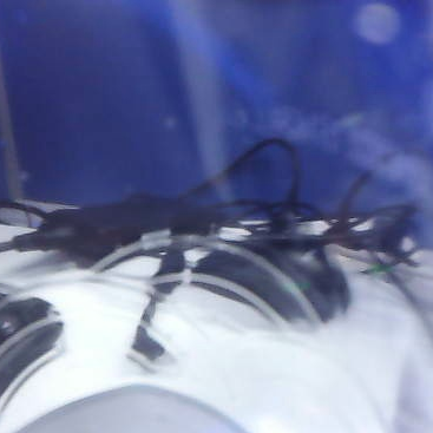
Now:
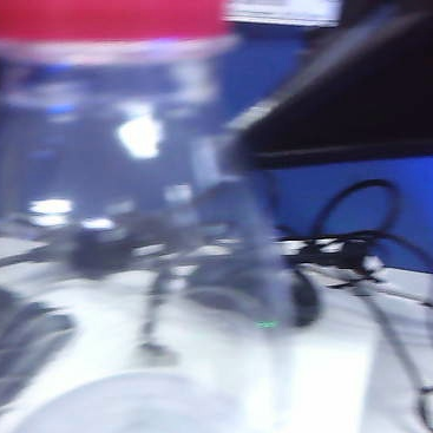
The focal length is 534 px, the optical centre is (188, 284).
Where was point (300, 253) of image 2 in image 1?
[326, 234]
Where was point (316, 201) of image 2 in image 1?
[348, 175]
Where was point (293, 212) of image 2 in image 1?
[321, 190]
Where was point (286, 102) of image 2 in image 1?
moved
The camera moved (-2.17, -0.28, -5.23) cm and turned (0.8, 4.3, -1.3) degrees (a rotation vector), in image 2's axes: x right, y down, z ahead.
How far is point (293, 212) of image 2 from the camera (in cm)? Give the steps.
Match in image 1: (321, 190)
Lens distortion: small
Without the rotation = (321, 190) rotated by (-0.8, -4.3, 1.3) degrees = (281, 202)
Shift in x = 281 − 293 = -12 px
Pixels from centre = 281 − 188 = 93 px
Depth = (focal length × move right − pixels from centre × move ahead) / shift = (534 × (-2.17) − 93 × (-5.23)) / (-12) = (-1158.78 − (-486.39)) / (-12) = -672.39 / (-12) = 56.0 cm
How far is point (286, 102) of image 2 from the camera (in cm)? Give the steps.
Match in image 1: it moved, so can't triangulate
Estimated depth ≈ 14.6 cm
